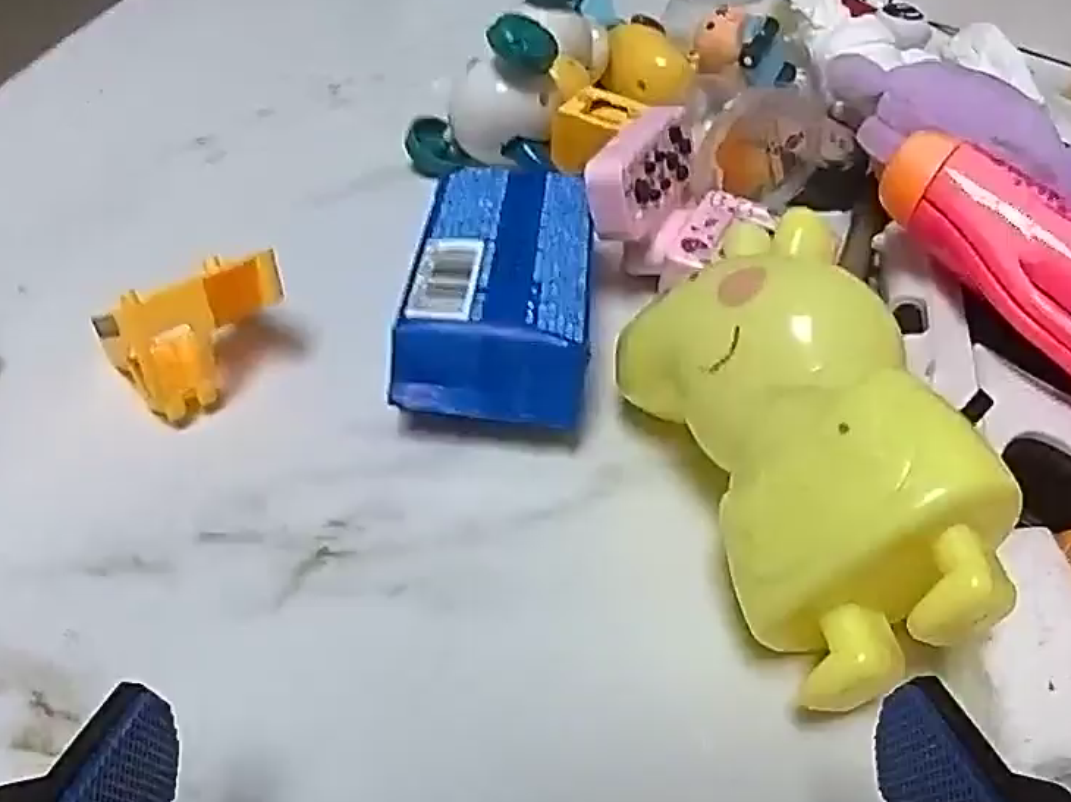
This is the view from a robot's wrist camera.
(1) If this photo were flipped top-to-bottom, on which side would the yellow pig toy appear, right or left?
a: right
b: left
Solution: a: right
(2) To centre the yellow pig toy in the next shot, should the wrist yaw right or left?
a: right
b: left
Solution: a: right
